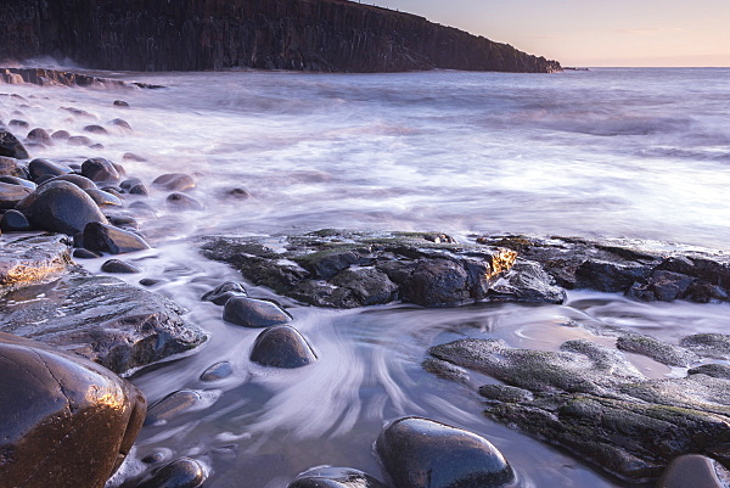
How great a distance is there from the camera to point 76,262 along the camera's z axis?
3627 mm

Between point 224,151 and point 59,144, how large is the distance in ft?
7.82

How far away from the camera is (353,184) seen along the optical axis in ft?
24.0

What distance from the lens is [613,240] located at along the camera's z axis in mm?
4417

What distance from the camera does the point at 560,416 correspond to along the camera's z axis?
2.16 metres

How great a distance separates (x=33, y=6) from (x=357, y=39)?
19633mm

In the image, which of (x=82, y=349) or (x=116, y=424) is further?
(x=82, y=349)

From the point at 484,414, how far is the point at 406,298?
3.75ft

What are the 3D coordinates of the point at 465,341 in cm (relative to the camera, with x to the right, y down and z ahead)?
(46, 44, 283)

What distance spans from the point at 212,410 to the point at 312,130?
11087 mm

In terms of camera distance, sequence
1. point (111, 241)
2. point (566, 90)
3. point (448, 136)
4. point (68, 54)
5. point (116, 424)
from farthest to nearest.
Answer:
point (68, 54) → point (566, 90) → point (448, 136) → point (111, 241) → point (116, 424)

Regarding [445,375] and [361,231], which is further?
[361,231]

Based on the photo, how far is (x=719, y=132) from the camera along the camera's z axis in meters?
12.5

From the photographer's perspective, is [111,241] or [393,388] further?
[111,241]

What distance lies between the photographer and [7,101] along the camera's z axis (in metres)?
11.5

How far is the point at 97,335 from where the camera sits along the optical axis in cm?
245

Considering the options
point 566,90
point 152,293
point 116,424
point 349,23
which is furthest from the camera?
point 349,23

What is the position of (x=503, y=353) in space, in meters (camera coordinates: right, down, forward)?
(0.59, 0.47, 2.67)

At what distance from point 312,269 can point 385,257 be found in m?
0.44

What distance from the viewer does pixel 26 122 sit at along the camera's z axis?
31.2 ft

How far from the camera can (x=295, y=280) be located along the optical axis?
347 cm

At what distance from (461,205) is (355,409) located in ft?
13.1

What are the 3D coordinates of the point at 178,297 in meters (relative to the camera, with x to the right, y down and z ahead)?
(-0.98, 0.28, 3.26)
